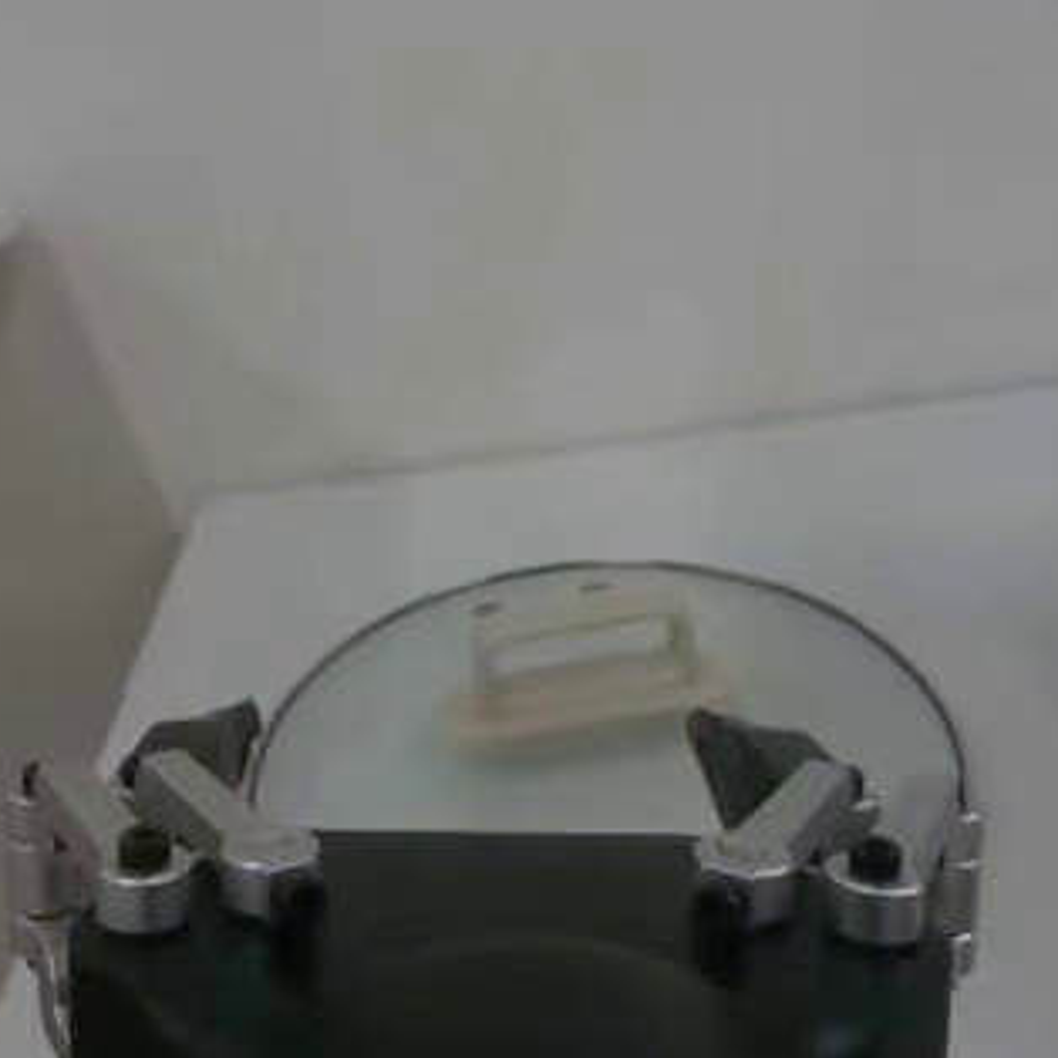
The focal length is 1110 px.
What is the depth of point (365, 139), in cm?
64.3
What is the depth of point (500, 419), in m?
0.714
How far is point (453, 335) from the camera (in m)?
0.692
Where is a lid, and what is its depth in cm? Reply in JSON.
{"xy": [486, 716], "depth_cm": 42.7}
